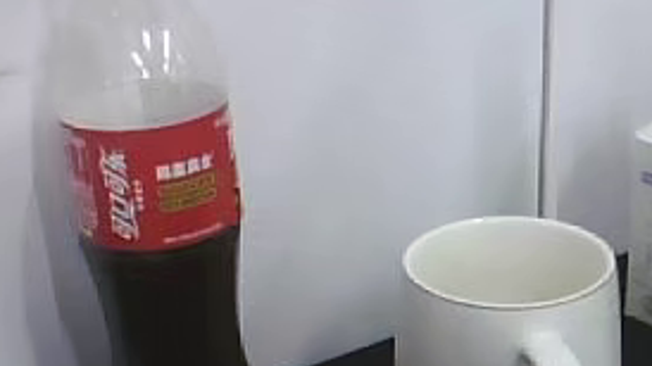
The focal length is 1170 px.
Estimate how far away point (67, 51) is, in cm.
40.4
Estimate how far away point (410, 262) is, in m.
0.44
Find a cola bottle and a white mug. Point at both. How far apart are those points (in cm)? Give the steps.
Cola bottle: pixel (136, 81), depth: about 39.1 cm
White mug: pixel (512, 307), depth: about 40.6 cm
Gap in the image plane: about 14.8 cm
Depth gap = 40.6 - 39.1 = 1.5 cm
Straight-line distance = sqrt(gap in the image plane^2 + depth gap^2) = sqrt(14.8^2 + 1.5^2) = 14.9 cm
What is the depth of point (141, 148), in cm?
38.8
